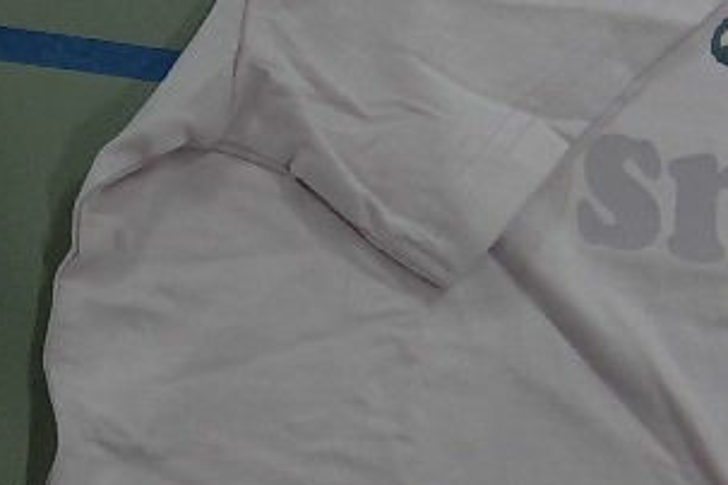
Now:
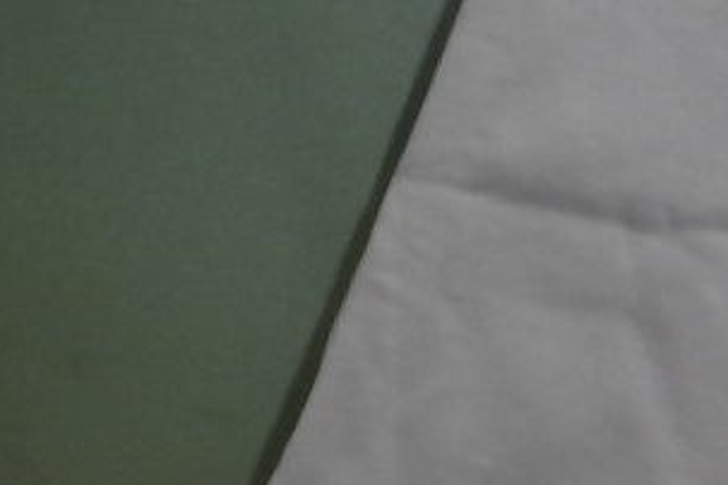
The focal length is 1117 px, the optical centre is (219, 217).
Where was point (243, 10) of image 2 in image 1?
out of view
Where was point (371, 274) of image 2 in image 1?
out of view
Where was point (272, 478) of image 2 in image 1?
out of view
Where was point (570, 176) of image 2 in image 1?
out of view
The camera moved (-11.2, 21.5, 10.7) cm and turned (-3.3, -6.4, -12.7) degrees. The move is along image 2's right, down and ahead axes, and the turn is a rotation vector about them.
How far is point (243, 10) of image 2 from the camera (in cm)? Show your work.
In image 1: out of view, so can't triangulate
Depth by eye: about 16.5 cm
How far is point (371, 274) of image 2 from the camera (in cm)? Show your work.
In image 1: out of view, so can't triangulate
Depth by eye: about 16.3 cm
